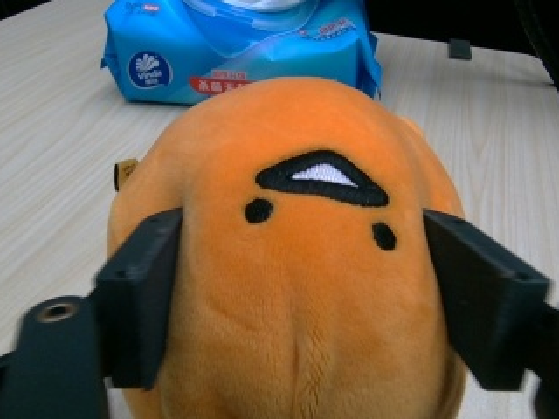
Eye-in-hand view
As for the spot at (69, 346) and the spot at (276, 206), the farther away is the spot at (276, 206).
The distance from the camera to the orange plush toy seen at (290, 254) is 2.9in.
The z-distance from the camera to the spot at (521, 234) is 8.6in.
